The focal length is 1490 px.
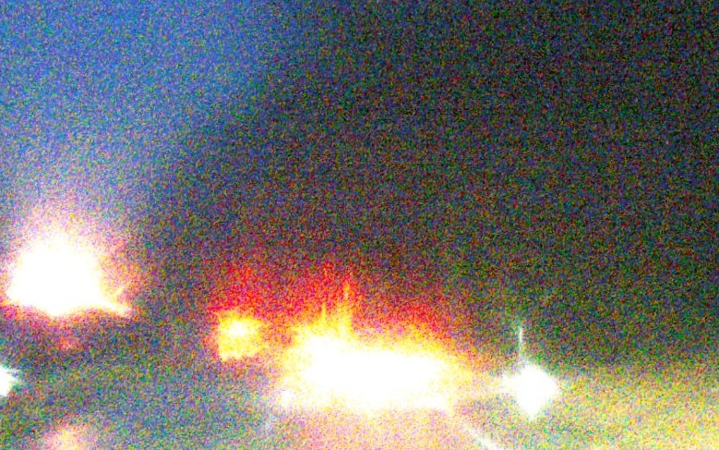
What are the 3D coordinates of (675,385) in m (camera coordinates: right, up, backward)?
(4.81, -2.33, -22.50)

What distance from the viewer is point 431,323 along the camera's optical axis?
26.7m

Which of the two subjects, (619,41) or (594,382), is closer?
(619,41)

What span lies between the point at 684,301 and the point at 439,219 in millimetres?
30753

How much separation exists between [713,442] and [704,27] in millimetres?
10054

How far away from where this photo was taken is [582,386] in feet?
90.7

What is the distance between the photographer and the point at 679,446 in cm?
1735

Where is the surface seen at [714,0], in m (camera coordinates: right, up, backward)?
(5.82, 3.49, -24.61)

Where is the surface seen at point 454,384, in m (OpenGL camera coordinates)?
(1.70, -2.72, -26.52)

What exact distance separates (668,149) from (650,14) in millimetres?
7233

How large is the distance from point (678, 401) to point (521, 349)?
14.9 feet

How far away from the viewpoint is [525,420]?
2453 cm

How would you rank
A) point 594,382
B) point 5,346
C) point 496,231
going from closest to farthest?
point 5,346 → point 594,382 → point 496,231

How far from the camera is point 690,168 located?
1248 inches

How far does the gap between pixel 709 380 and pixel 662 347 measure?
962cm

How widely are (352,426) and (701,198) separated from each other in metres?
9.42

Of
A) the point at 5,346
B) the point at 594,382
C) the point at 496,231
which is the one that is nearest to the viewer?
the point at 5,346

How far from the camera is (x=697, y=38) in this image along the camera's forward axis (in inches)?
984

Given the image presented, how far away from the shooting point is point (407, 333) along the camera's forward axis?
2661 cm

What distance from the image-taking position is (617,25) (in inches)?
1069

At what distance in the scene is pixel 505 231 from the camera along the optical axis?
178 ft

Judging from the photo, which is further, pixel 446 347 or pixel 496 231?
pixel 496 231

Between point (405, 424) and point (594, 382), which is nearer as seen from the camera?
point (405, 424)
